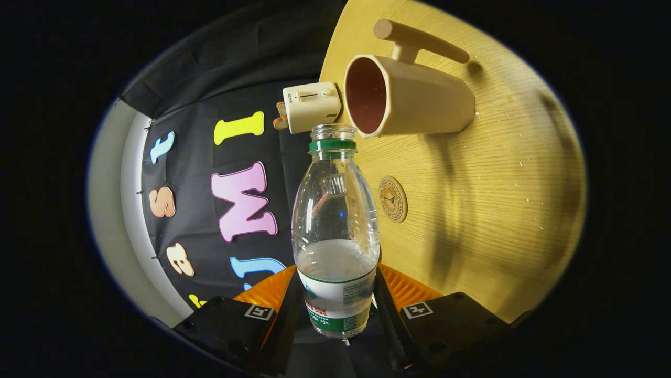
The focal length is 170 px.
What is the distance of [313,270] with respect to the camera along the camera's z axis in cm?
9.9

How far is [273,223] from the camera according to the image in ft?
2.249

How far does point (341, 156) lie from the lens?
104mm

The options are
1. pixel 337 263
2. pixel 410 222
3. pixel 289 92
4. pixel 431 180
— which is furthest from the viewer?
pixel 289 92

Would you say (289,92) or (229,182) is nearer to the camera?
(289,92)

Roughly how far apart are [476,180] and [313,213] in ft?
0.522

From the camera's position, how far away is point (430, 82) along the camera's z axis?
3.24 inches

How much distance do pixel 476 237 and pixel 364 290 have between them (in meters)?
0.140

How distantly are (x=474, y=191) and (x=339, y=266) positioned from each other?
0.508 ft

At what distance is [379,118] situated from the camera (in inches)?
5.31

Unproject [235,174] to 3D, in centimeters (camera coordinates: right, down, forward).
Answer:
(-48.2, -11.4, 67.3)

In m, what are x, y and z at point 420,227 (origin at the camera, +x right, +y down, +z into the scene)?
(0.125, 0.057, 0.248)

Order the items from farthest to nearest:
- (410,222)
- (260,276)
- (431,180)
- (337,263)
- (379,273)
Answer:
(260,276)
(410,222)
(431,180)
(379,273)
(337,263)

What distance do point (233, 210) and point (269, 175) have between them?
9.74 inches

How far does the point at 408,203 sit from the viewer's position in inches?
10.55

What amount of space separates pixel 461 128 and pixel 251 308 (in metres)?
0.234

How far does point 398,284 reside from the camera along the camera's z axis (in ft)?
0.331

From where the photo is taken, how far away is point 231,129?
68.1cm

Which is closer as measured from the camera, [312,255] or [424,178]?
[312,255]

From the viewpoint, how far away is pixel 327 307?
0.101 meters

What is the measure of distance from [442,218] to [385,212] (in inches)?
6.36

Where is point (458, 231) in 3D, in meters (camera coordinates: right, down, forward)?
(0.142, 0.050, 0.168)

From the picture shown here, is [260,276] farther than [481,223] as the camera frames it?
Yes
